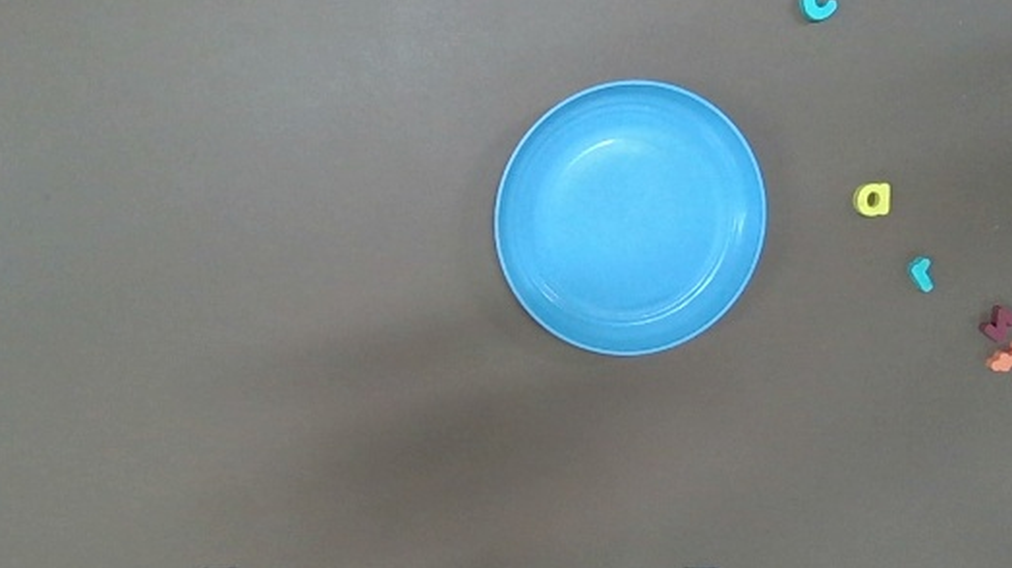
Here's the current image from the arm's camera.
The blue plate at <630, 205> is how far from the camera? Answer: The blue plate at <630, 205> sits about 55.4 cm away.
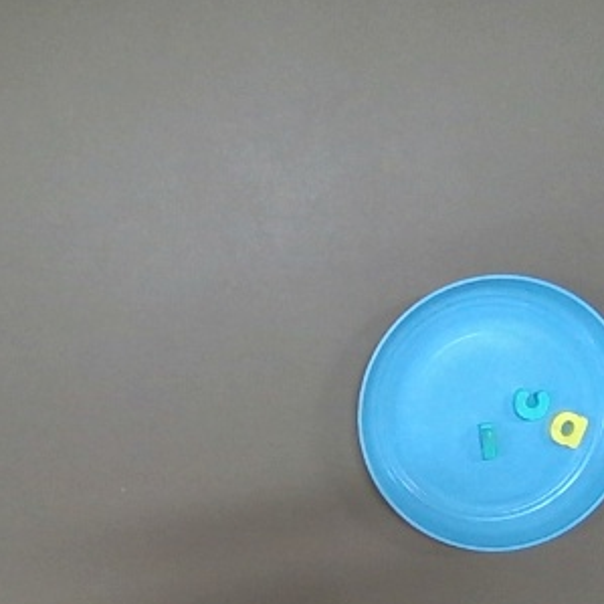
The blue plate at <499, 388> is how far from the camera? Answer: The blue plate at <499, 388> sits about 56.9 cm away.
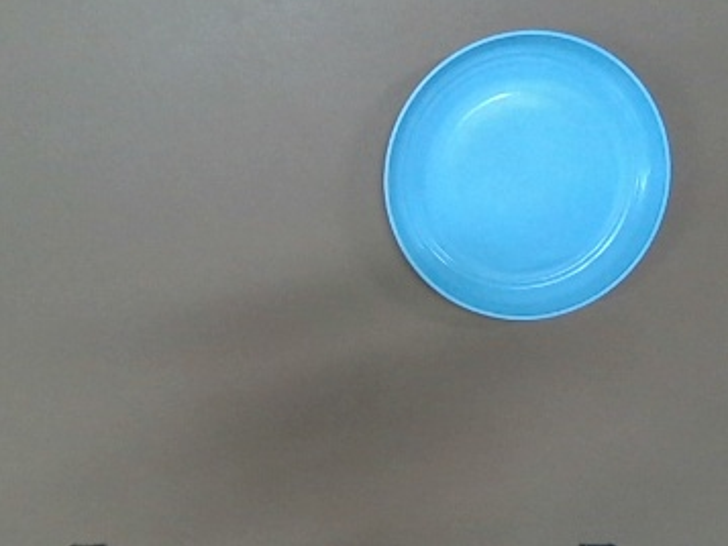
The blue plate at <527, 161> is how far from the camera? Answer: The blue plate at <527, 161> sits about 55.4 cm away.
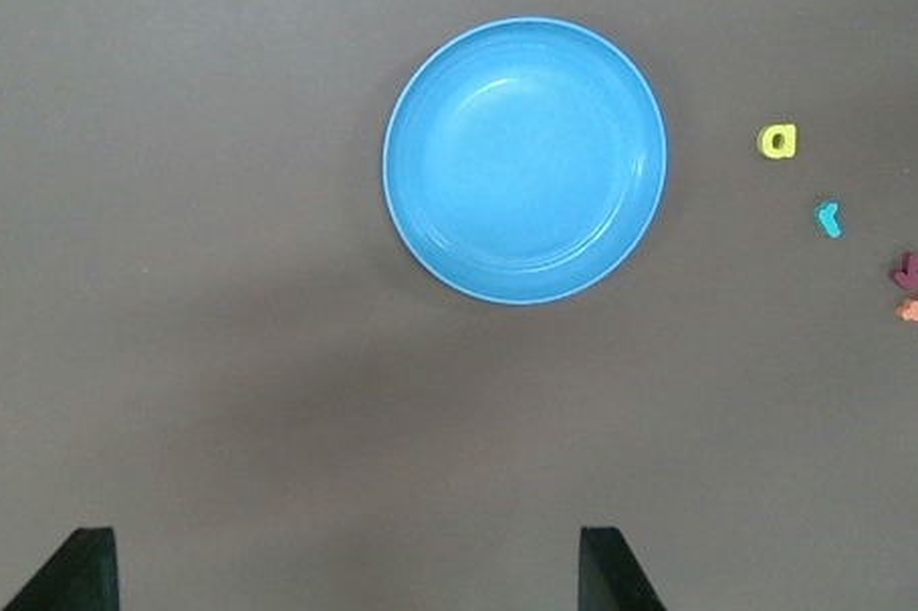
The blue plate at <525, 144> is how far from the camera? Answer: The blue plate at <525, 144> sits about 55.3 cm away.
